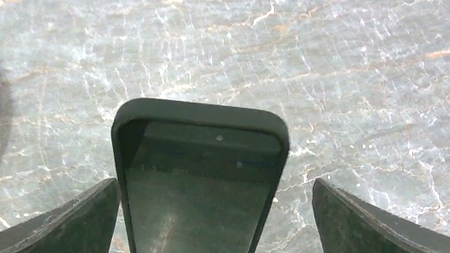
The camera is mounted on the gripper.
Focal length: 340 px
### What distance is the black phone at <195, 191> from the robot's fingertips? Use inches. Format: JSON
{"estimate_in": 0.7}

